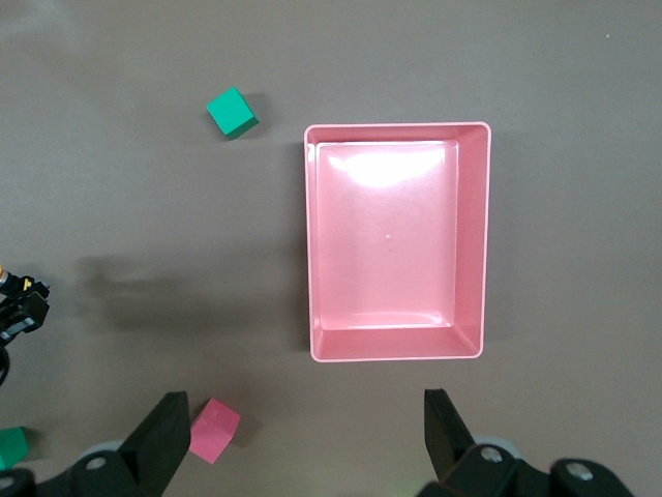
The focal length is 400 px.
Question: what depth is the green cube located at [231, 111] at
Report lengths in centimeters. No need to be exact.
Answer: 55 cm.

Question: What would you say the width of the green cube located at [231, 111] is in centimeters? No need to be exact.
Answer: 5 cm.

